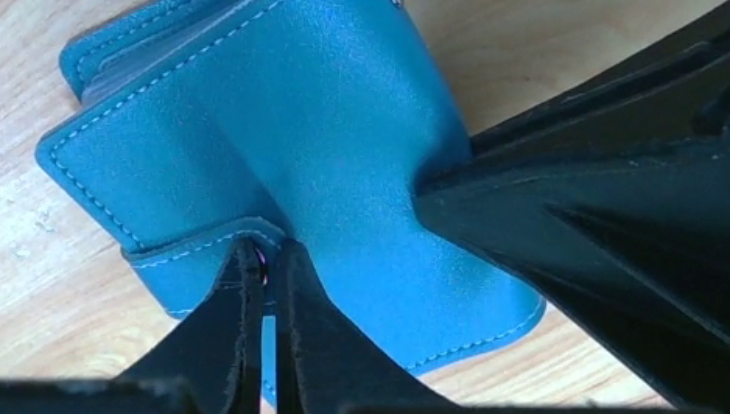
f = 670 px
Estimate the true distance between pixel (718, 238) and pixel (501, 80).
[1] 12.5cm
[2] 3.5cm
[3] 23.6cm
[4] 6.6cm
4
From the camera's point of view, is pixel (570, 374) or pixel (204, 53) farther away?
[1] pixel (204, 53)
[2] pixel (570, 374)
2
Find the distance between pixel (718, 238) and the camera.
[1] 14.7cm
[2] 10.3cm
2
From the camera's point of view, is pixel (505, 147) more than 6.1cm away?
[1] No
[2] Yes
2
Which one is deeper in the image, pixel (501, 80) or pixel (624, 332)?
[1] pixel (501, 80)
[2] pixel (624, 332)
1
